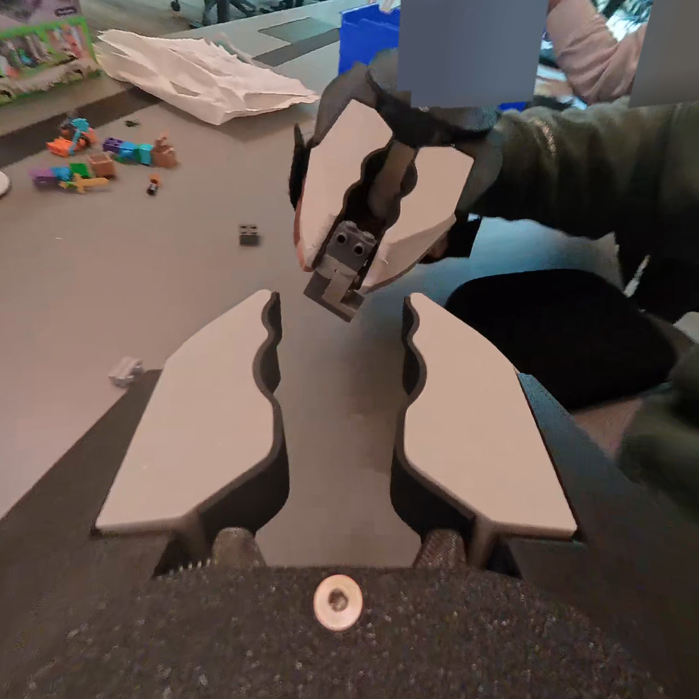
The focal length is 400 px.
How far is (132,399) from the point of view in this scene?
83mm

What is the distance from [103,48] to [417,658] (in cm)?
70.0

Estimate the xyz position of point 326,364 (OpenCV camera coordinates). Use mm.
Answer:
(-16, 8, 277)

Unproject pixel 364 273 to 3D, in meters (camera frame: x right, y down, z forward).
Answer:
(0.006, -0.032, 0.164)

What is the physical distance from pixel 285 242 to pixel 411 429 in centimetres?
30.1

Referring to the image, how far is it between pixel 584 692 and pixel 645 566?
0.92 inches

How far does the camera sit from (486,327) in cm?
30.2

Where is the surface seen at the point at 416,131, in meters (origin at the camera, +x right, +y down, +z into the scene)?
(0.034, -0.114, 0.200)

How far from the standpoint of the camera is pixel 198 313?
0.28 meters

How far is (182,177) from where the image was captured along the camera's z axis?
38.2 cm

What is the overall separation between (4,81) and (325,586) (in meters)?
0.58

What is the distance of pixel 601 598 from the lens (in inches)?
2.22

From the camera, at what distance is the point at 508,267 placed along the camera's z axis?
38.8 centimetres

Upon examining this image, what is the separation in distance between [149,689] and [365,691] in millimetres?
22

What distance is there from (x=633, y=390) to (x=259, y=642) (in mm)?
338

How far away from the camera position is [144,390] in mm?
85

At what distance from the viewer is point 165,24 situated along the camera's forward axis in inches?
108.08

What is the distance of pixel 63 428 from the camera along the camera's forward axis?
8.56 inches
